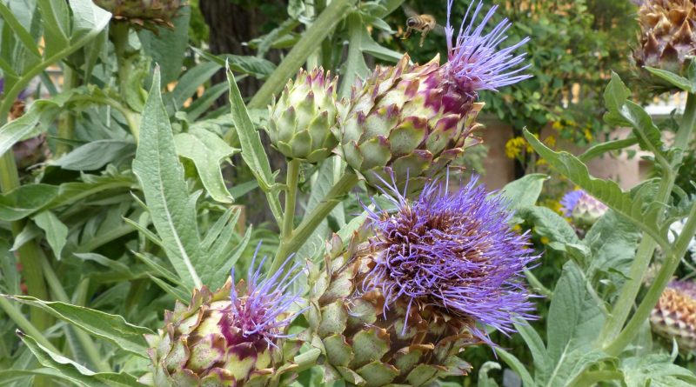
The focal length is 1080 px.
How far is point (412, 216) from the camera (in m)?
0.46
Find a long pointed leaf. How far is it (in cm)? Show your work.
Position in the image: (166, 190)
Opposite edges: (156, 70), (189, 287)
Size in pixels = √((189 - 156)² + (287 - 70)²) = 219 px
Physical size ≈ 9.5 cm
Distance = focal length · physical size / size in pixels = 1080 · 9.5 / 219 = 46.8 cm
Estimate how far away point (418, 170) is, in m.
0.46
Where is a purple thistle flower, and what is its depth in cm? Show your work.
Position in the image: (451, 255)
Opposite edges: (368, 213), (530, 295)
Size in pixels = √((530 - 368)² + (295 - 213)²) = 182 px
Physical size ≈ 7.5 cm
Distance = focal length · physical size / size in pixels = 1080 · 7.5 / 182 = 44.5 cm
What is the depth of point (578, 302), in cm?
57.1
